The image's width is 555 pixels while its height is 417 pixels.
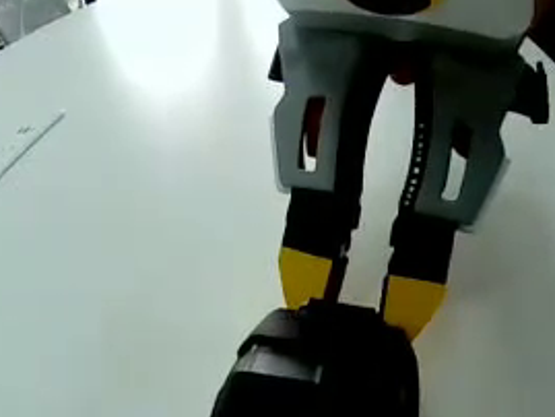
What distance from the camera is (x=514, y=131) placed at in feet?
1.080

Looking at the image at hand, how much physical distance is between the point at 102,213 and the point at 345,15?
8.20 inches

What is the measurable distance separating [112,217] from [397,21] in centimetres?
21.2

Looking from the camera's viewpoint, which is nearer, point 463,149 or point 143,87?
point 463,149

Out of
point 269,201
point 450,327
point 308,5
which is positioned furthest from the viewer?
point 269,201

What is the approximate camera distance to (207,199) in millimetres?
271

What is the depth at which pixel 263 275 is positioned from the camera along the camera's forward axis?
215 mm

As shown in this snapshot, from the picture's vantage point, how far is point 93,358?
0.597 ft

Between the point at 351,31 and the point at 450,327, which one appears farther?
the point at 450,327

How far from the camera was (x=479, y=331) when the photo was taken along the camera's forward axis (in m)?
0.177

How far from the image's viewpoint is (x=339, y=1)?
108mm

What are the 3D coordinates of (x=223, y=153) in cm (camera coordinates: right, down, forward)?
(-3.9, -4.0, 31.4)

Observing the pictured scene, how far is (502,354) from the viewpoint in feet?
0.542

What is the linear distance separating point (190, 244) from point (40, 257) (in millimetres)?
101

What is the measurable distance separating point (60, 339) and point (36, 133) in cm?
29.5

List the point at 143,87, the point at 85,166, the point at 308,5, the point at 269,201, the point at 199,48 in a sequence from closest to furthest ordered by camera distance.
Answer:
the point at 308,5 → the point at 269,201 → the point at 85,166 → the point at 143,87 → the point at 199,48

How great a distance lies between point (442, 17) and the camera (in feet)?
0.324

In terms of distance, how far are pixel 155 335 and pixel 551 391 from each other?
18.0 centimetres

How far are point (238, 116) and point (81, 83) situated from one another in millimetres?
280

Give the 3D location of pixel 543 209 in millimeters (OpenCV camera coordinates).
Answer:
(169, -7, 244)

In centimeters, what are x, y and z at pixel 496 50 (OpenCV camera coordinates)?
(6.8, -5.4, 12.2)

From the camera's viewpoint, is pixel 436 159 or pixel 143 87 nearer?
pixel 436 159

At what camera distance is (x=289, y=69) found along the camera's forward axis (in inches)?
6.14
